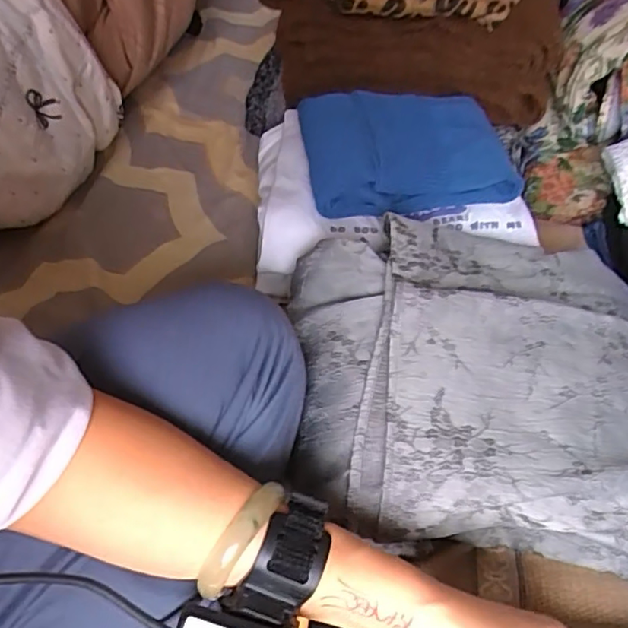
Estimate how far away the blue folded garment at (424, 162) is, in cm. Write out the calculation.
Edge pixels: (308, 166), (503, 147)
Real size ≈ 19.0 cm
Size in pixels = √((503 − 308)² + (166 − 147)²) = 196 px
Focal length ≈ 580 px
Depth = focal length × real size / size in pixels = 580 × 19.0 / 196 = 56.2 cm
